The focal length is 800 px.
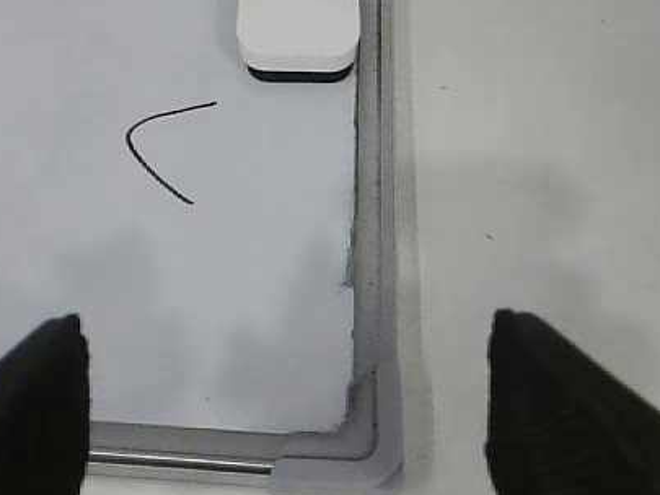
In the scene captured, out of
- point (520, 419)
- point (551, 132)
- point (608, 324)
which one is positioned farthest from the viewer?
point (551, 132)

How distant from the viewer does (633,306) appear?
0.363 meters

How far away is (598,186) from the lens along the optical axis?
1.309 feet

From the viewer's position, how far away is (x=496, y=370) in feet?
0.381

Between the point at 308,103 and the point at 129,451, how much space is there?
7.51 inches

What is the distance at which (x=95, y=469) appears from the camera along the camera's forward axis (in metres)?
0.295

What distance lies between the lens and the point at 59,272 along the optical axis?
1.105 ft

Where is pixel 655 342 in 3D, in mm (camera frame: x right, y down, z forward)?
(139, 40, 355)

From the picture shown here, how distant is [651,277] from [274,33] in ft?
0.687

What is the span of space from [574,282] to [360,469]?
0.453ft

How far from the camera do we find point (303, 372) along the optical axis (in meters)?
0.321

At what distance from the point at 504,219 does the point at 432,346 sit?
78 millimetres

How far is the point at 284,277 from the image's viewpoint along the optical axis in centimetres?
34.3

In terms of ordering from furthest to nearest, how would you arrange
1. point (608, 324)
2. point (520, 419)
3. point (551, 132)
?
point (551, 132), point (608, 324), point (520, 419)

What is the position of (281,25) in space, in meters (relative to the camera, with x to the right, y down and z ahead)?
(-0.024, -0.111, 0.391)

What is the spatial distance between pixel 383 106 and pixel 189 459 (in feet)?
0.654

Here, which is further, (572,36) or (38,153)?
(572,36)

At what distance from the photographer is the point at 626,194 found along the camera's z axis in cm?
39.7

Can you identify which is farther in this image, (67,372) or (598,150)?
(598,150)

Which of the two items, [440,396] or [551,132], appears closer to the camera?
[440,396]

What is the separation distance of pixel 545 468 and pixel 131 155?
0.306 meters

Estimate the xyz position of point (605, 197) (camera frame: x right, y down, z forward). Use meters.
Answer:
(0.133, -0.024, 0.395)

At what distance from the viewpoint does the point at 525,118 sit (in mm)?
419
